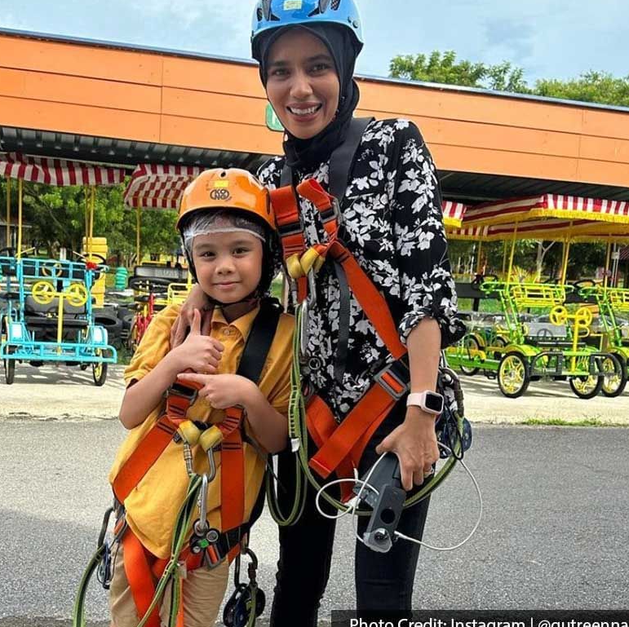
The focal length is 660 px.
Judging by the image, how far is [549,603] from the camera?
3.10 meters

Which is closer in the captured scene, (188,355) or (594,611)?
(188,355)

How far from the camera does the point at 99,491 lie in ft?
14.0

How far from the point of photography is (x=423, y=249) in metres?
1.57

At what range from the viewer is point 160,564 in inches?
68.2

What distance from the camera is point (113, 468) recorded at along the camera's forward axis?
183cm

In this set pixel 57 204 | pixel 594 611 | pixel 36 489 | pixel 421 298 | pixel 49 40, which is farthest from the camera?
pixel 57 204

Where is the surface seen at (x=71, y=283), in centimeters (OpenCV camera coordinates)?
(-292, -36, 794)

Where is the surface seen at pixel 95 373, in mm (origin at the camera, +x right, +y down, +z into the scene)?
(-2558, 693, 7746)

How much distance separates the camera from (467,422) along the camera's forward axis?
72.1 inches

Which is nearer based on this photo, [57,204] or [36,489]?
[36,489]

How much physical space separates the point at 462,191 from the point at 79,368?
6629mm

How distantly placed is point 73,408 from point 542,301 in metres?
6.36

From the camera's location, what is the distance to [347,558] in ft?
11.5

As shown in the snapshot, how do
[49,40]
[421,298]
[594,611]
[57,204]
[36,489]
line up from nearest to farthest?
[421,298] → [594,611] → [36,489] → [49,40] → [57,204]

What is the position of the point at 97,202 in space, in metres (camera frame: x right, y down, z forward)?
(-7.35, -3.76, 22.38)

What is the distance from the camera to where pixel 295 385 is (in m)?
1.71

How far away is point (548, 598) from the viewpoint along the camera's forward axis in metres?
3.15

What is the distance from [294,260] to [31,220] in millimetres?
26451

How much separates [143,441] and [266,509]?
268 centimetres

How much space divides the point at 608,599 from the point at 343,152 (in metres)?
2.64

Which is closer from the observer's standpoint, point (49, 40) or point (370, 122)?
point (370, 122)

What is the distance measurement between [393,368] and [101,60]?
7.14 metres
